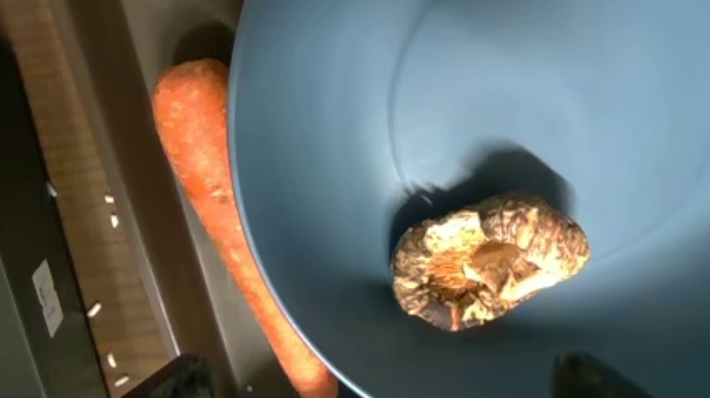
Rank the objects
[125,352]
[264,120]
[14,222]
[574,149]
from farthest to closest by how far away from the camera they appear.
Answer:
[125,352]
[574,149]
[14,222]
[264,120]

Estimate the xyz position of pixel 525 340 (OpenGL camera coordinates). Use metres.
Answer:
(0.062, -0.051, -0.193)

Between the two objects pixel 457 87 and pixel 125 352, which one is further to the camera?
pixel 125 352

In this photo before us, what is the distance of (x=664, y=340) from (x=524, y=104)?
0.10 m

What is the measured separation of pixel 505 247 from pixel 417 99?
0.06m

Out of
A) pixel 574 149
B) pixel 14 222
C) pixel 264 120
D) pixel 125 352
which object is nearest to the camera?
pixel 264 120

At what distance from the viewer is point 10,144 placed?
166 mm

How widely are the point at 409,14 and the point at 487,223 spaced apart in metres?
0.07

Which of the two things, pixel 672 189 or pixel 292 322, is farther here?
pixel 672 189

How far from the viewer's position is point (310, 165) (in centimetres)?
16.2

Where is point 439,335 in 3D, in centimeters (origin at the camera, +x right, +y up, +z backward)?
(2.9, -4.7, -18.7)

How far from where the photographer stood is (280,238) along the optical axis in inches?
5.93

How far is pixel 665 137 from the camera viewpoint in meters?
0.18

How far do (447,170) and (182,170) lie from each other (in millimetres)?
85

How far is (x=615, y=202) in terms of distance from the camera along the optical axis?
189 mm

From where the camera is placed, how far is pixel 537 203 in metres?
0.17

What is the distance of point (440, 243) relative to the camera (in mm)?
176

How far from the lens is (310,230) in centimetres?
16.3

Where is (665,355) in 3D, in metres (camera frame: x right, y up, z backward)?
(0.108, -0.054, -0.182)

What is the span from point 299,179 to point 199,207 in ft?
0.11

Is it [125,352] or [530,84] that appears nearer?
[530,84]

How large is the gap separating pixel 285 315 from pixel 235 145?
4.8 centimetres

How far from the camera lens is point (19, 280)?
160 mm
